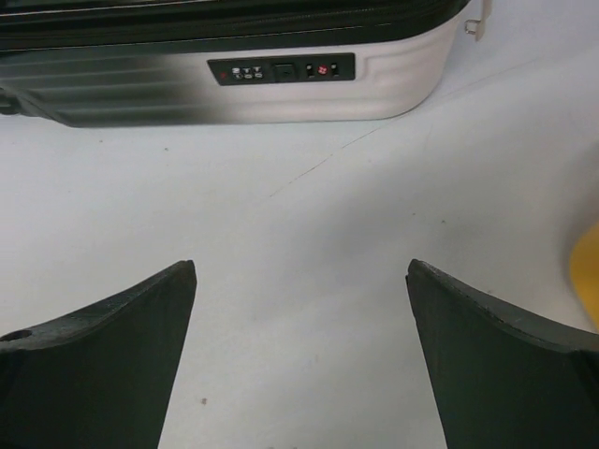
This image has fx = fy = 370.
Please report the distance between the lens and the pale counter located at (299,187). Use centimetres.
30.4 cm
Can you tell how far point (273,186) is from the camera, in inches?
12.1 in
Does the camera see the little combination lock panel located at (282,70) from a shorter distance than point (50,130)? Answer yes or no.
Yes
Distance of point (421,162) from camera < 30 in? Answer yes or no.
Yes
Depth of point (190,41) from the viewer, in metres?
0.219 m
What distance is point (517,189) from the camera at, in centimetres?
27.6 cm
